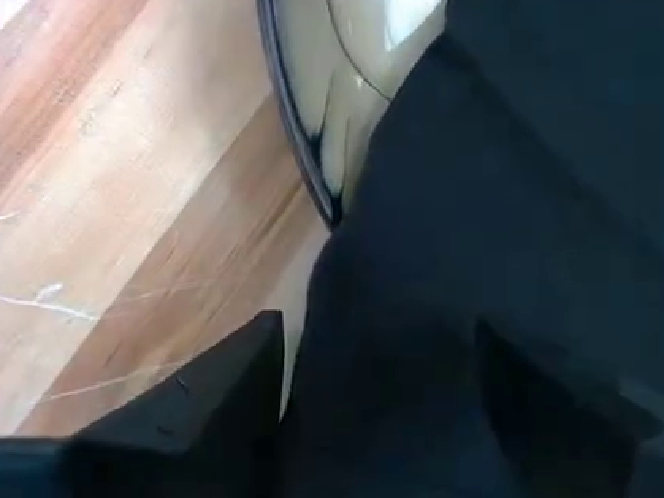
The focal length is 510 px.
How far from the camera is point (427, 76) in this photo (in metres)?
0.126

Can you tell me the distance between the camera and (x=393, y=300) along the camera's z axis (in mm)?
124

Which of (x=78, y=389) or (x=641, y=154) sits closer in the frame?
(x=78, y=389)

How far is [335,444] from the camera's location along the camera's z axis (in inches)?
4.76

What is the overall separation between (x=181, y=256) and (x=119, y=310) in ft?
0.055

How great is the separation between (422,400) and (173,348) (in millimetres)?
60

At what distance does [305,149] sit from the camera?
95 millimetres

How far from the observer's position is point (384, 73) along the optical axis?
0.118 meters

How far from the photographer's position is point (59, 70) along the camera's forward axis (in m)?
0.099

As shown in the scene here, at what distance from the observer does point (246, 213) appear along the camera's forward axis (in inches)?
4.63

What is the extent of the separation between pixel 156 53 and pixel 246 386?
73 millimetres

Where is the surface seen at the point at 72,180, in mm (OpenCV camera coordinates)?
(-52, -14, 102)

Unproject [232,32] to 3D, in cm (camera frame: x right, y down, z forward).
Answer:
(-2.2, -4.8, 11.3)

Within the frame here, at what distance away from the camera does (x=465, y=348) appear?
0.422ft

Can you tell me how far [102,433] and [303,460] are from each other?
7.0cm

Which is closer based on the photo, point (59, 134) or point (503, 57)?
point (59, 134)
